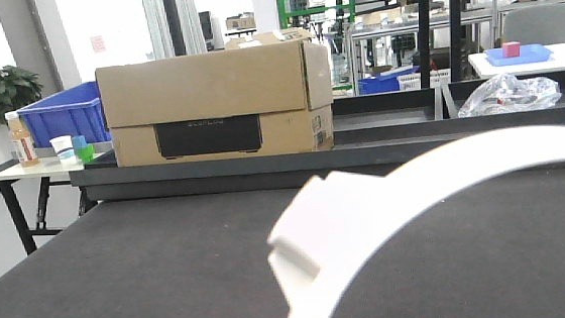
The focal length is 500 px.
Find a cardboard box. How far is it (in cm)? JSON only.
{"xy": [225, 103], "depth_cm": 102.0}
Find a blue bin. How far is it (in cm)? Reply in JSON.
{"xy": [72, 111], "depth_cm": 170.9}
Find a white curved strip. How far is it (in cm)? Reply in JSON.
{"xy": [343, 216], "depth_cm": 9.5}
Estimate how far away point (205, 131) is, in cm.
105.6
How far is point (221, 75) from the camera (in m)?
1.000
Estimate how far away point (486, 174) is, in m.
0.094
